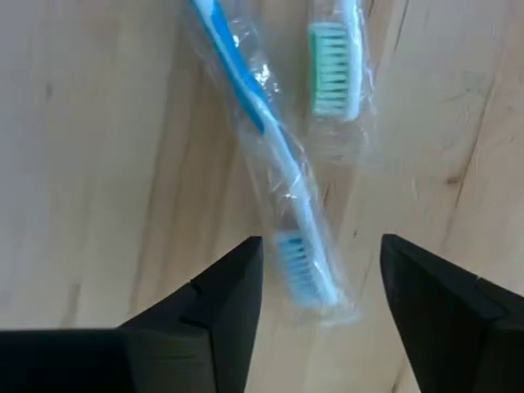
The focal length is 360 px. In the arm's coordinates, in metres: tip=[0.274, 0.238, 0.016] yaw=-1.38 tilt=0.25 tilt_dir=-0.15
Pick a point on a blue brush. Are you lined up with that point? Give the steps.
Blue brush: pixel (284, 161)
Going straight down, the gripper lands at: (318, 236)
Gap right in the picture ≈ -0.012 m
Gap up in the picture ≈ 0.028 m
Picture right, in the arm's axes = (cos(yaw), sin(yaw)) = (cos(-1.38), sin(-1.38)) = (0.190, -0.982)
Picture up, in the arm's axes = (-sin(yaw), cos(yaw)) = (0.982, 0.190)
Move = gap right · picture right + gap up · picture up = -0.012 · (0.190, -0.982) + 0.028 · (0.982, 0.190) = (0.025, 0.017) m
Goal = tip + move = (0.274, 0.238) + (0.025, 0.017) = (0.299, 0.255) m
Length of the move = √(0.025² + 0.017²) = 0.030 m
Lined up (within 0.02 m)? 0.030 ≥ 0.02, so no
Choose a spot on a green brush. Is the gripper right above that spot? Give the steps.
Green brush: pixel (334, 67)
Going straight down, the gripper lands at: (318, 236)
Gap right in the picture ≈ 0.004 m
Gap up in the picture ≈ 0.059 m
Picture right, in the arm's axes = (cos(yaw), sin(yaw)) = (cos(-1.38), sin(-1.38)) = (0.190, -0.982)
Picture up, in the arm's axes = (-sin(yaw), cos(yaw)) = (0.982, 0.190)
Move = gap right · picture right + gap up · picture up = 0.004 · (0.190, -0.982) + 0.059 · (0.982, 0.190) = (0.059, 0.007) m
Goal = tip + move = (0.274, 0.238) + (0.059, 0.007) = (0.333, 0.245) m
Length of the move = √(0.059² + 0.007²) = 0.059 m
Lined up (within 0.02 m)? 0.059 ≥ 0.02, so no
